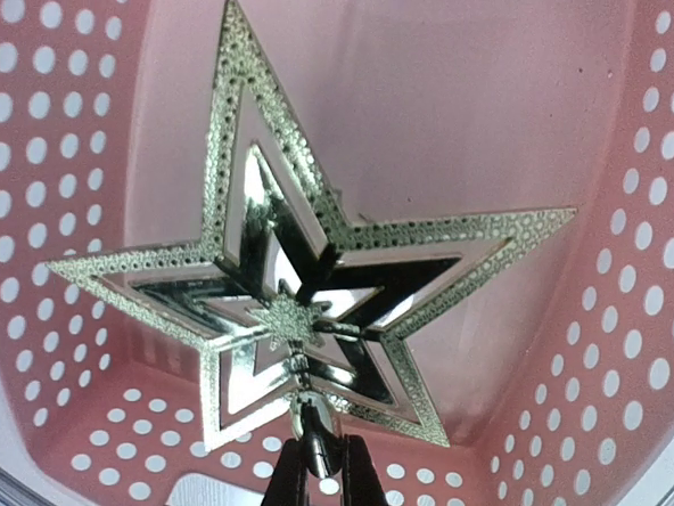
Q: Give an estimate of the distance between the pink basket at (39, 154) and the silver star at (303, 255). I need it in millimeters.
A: 112 millimeters
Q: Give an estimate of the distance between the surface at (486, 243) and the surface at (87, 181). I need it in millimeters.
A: 154 millimeters
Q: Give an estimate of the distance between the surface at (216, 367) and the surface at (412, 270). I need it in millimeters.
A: 59 millimeters
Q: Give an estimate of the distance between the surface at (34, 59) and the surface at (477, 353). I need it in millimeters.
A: 208 millimeters
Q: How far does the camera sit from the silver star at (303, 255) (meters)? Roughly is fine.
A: 0.09 meters
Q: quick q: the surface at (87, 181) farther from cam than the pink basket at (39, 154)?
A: yes
